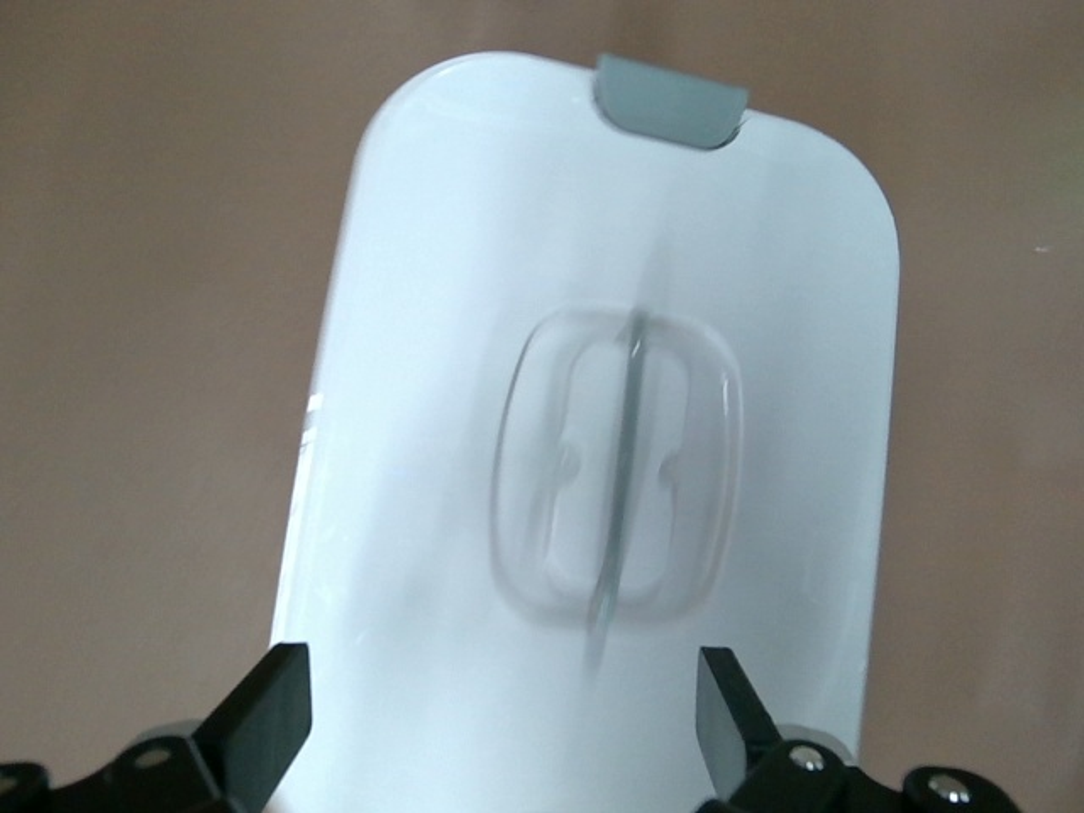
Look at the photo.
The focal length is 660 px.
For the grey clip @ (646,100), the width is 3.2 cm.
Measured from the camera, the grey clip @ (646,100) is 29.4 cm away.
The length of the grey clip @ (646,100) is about 6.9 cm.
